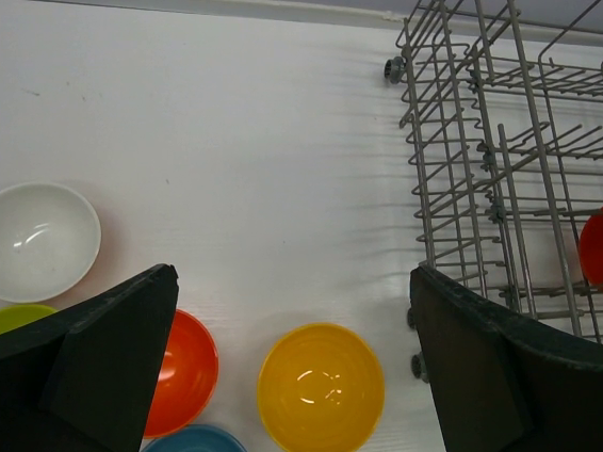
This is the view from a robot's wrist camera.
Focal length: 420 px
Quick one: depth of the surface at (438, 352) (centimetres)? roughly 12 centimetres
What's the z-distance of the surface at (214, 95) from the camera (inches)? roughly 21 inches
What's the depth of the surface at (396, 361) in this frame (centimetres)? roughly 46 centimetres
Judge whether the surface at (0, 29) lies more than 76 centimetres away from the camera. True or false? false
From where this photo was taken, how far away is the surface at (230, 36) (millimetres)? roughly 552 millimetres
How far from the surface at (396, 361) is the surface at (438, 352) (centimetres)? roughly 37 centimetres
